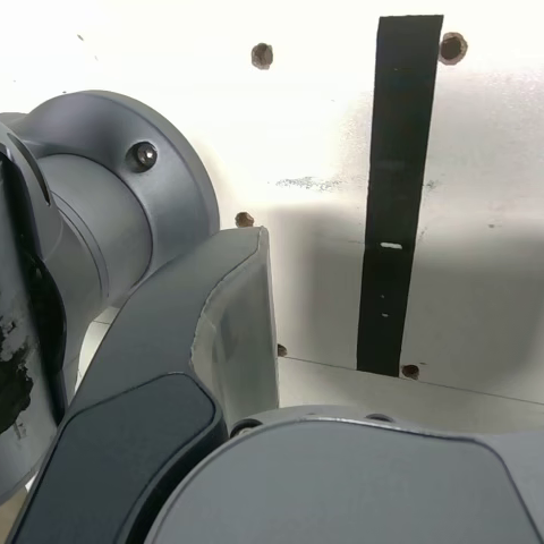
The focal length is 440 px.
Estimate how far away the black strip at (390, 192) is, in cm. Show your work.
True size ≈ 2.0 cm
Endpoints: (367, 190), (420, 196)
Apparent size = √((420 - 367)² + (196 - 190)²) = 53 px
Distance = focal length × true size / apparent size = 440 × 2.0 / 53 = 16.6 cm
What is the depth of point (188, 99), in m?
0.175
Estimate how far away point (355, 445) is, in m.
0.057
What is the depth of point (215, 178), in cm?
18.8
